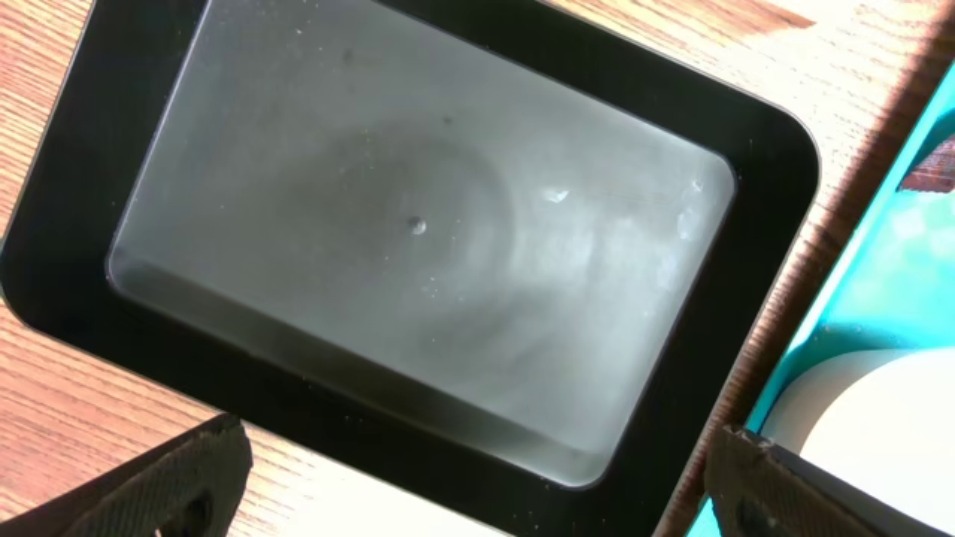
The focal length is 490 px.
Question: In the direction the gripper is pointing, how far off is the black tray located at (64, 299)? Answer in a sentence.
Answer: Ignoring sideways offset, the black tray located at (64, 299) is ahead of the fingertips along the approach axis by 104 mm.

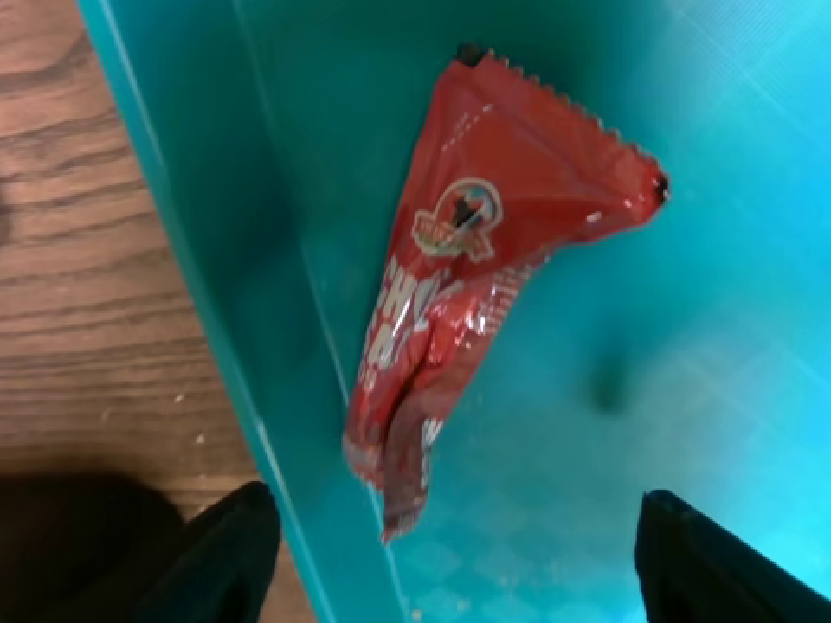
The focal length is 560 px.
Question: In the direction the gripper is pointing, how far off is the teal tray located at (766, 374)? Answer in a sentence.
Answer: Ignoring sideways offset, the teal tray located at (766, 374) is ahead of the fingertips along the approach axis by 17 mm.

